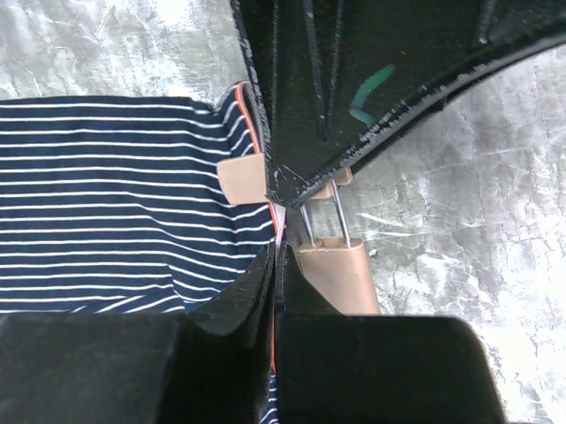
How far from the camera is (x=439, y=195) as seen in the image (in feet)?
0.593

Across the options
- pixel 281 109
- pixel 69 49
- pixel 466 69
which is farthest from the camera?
pixel 69 49

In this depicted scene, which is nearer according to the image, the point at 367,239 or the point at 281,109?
the point at 281,109

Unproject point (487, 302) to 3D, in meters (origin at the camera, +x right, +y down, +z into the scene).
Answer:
(0.108, 0.051, 0.188)

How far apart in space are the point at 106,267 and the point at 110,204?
1.36 inches

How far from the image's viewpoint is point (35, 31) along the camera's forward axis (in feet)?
0.568

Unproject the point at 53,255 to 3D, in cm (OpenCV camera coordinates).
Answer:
(-12.7, 2.5, 18.5)

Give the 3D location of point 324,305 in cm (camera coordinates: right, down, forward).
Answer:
(0.8, 2.3, 8.5)

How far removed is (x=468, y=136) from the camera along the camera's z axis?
6.94 inches

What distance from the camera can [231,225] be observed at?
18.0cm

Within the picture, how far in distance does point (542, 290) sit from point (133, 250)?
22.2cm

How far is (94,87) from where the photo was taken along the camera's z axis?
0.579ft

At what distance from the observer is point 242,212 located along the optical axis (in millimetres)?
177

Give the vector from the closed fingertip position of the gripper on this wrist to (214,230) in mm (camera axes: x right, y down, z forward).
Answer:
(-34, -8, 31)

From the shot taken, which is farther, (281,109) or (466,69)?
(281,109)

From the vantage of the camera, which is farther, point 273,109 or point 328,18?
point 273,109

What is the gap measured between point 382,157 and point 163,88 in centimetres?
11.7

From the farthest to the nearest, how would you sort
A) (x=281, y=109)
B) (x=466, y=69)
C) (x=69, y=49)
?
(x=69, y=49)
(x=281, y=109)
(x=466, y=69)

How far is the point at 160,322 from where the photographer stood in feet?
0.110

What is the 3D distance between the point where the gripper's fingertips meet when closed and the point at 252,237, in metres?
0.032

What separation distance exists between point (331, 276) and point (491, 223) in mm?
100

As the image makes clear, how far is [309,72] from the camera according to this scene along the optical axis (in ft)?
0.318

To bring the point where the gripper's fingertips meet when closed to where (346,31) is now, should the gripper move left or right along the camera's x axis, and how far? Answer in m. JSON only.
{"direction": "right", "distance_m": 0.019}

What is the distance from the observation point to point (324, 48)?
9.0 centimetres

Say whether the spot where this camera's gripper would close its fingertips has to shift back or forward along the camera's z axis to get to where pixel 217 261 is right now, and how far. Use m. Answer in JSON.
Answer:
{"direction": "forward", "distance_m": 0.033}

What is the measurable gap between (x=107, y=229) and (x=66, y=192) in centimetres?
2.8

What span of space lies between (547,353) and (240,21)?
228 millimetres
